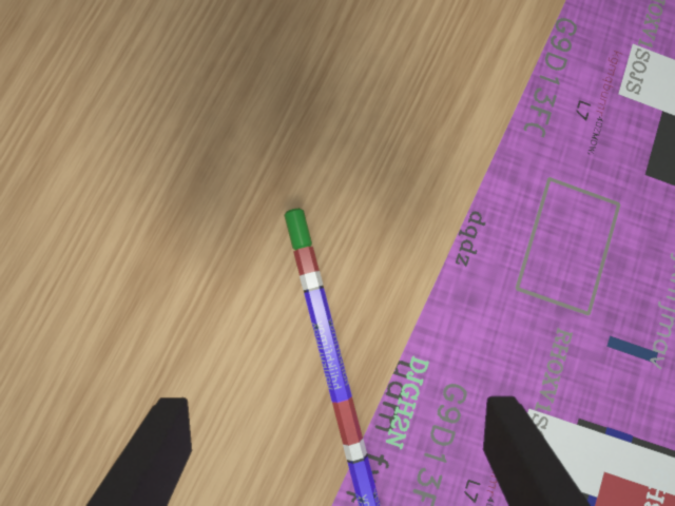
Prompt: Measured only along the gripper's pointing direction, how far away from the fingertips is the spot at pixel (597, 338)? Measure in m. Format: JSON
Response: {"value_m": 0.08}

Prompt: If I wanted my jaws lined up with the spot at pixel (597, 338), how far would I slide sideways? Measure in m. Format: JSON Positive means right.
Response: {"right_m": 0.10}

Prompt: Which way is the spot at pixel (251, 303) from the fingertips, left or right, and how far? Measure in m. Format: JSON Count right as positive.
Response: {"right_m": -0.03}

